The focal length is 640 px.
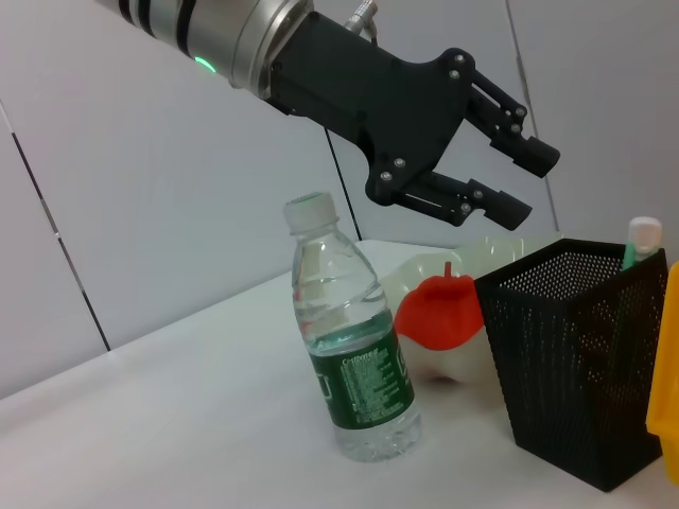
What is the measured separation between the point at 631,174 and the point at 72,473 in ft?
1.778

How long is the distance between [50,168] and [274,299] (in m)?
0.325

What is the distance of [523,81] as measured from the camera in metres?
0.628

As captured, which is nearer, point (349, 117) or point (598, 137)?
point (349, 117)

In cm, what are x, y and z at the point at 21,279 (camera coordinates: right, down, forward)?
(-40.7, 3.0, 81.2)

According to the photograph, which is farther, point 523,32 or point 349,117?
point 523,32

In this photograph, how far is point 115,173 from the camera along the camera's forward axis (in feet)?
2.778

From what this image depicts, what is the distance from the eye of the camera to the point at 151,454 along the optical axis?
1.753 ft

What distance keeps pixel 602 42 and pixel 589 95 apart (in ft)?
0.156

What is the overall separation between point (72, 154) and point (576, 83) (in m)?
0.604

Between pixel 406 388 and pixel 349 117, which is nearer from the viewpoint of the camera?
pixel 349 117

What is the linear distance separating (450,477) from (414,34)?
516mm

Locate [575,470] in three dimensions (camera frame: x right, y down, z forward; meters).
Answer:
(0.123, 0.116, 0.350)

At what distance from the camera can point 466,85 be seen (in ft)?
1.006

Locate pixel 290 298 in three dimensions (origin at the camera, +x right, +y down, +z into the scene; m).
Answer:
(-0.073, 0.056, 0.833)

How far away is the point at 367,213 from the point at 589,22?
0.483 m

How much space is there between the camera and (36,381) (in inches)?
32.80

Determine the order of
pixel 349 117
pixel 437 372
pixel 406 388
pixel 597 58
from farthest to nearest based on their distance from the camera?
pixel 597 58 → pixel 437 372 → pixel 406 388 → pixel 349 117

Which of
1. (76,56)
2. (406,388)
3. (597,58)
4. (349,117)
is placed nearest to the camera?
(349,117)

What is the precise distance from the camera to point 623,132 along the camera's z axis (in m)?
0.556

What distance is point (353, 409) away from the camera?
1.343ft

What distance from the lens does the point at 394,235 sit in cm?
94.0

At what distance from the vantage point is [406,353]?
18.52 inches
